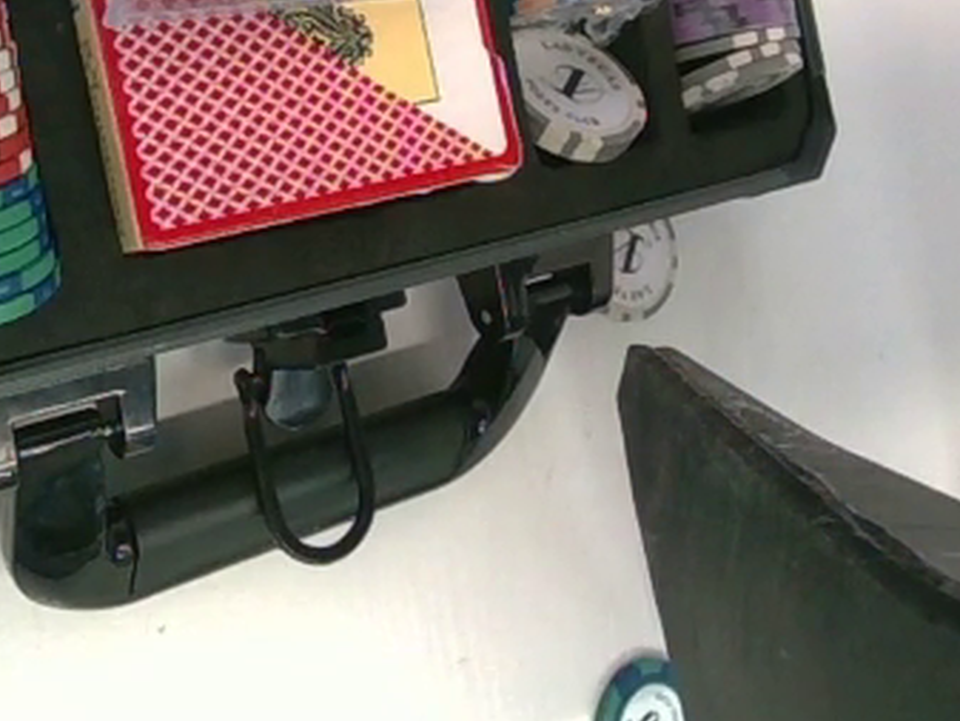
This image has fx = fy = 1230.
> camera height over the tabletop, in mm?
~266 millimeters
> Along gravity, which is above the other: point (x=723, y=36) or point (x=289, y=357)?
point (x=723, y=36)
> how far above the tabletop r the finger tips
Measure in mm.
~136 millimeters
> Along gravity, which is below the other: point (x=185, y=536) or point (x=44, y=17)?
point (x=185, y=536)
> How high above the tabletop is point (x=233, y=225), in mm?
~59 millimeters
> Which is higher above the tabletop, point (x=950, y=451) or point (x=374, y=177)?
point (x=374, y=177)
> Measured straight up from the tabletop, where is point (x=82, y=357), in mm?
~54 millimeters
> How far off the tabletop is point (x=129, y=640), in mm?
~0 millimeters
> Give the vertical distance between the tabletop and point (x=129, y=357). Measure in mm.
~54 millimeters
